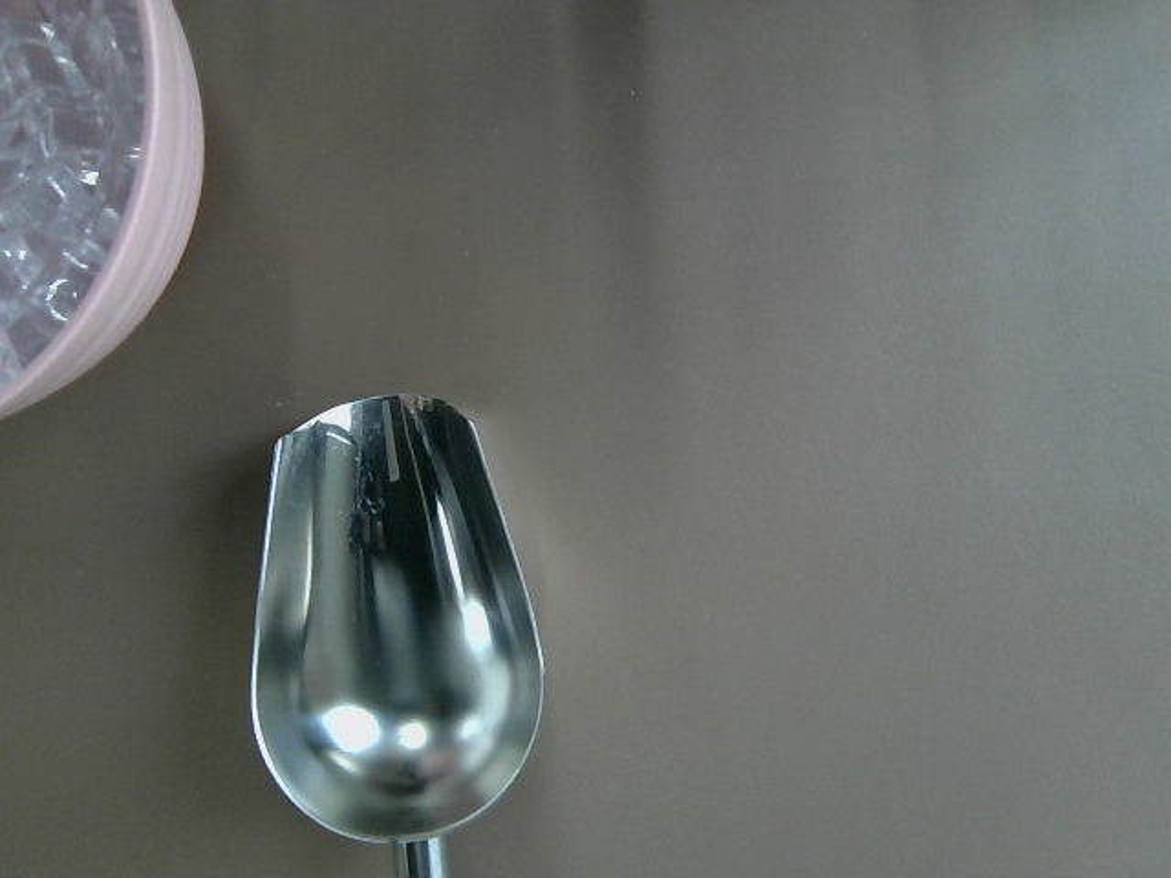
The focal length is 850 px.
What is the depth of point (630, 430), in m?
0.31
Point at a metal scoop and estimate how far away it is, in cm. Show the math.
Location: (394, 641)
Edge pixels: (255, 636), (538, 636)
Span in the image = 538 - 255 = 283 px
True span ≈ 9.5 cm
Depth = focal length * true span / span in the image = 850 * 9.5 / 283 = 28.5 cm
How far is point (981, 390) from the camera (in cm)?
30.9
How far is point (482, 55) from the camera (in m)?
0.30
